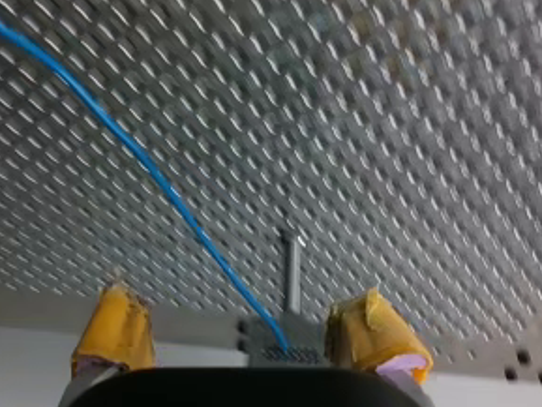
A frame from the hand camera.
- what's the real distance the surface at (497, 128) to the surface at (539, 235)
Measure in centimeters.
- About 10.1 cm.
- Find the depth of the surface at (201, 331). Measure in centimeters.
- About 50.3 cm.
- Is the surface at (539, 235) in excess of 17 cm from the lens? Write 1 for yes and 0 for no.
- 1
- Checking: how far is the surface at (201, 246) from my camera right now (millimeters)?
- About 421 mm.
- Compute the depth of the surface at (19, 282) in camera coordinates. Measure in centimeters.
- About 46.7 cm.
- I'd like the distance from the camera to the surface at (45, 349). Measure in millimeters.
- About 900 mm.
